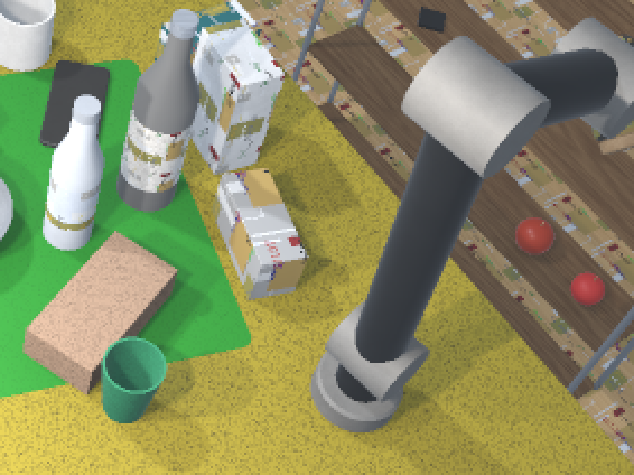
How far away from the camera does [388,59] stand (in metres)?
2.74

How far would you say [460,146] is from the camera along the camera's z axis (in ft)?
3.29

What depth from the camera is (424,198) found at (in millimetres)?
1102

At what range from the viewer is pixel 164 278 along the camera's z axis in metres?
1.47

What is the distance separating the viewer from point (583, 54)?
114.4 cm

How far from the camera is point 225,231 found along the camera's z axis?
5.181 ft

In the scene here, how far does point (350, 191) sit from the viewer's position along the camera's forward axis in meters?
1.69

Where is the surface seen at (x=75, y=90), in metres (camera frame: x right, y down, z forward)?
(-0.324, -0.197, 1.665)

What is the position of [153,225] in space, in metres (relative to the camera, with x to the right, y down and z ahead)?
(-0.205, -0.015, 1.574)

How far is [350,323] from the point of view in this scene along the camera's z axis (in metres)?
1.40

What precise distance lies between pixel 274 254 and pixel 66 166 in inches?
10.66
